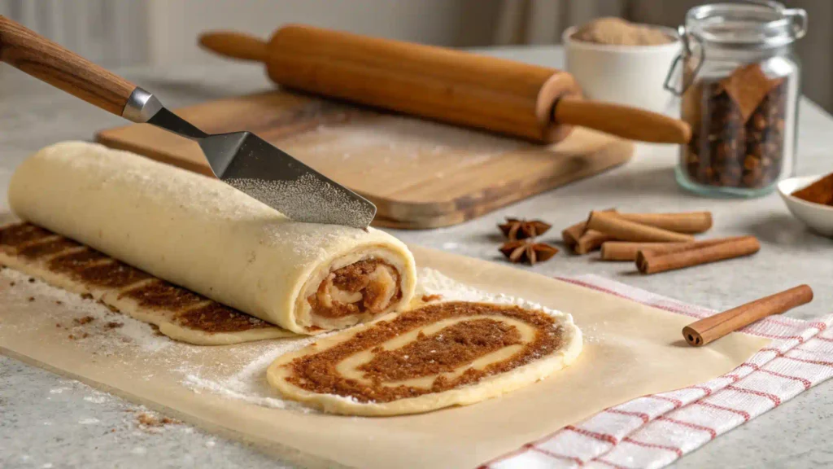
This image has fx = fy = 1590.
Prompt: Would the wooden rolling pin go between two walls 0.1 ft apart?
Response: no

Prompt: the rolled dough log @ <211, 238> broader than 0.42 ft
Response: no

